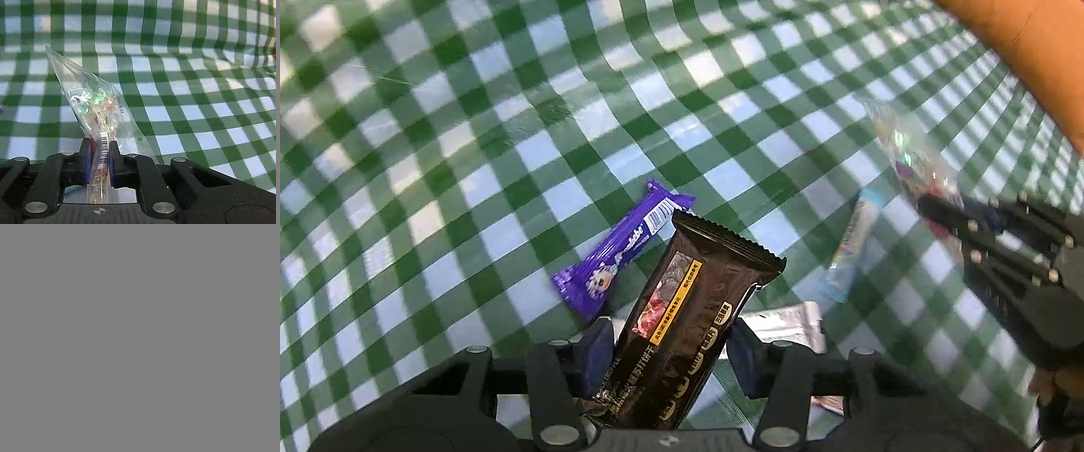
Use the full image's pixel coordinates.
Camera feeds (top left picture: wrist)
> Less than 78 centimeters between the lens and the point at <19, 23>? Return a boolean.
true
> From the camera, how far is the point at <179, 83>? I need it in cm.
37.7 centimeters
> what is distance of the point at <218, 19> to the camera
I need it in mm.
440 millimeters
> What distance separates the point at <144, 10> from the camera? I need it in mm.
397 millimeters
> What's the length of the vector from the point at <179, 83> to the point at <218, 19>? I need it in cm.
20.6 centimeters
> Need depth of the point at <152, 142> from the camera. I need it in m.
0.271 meters
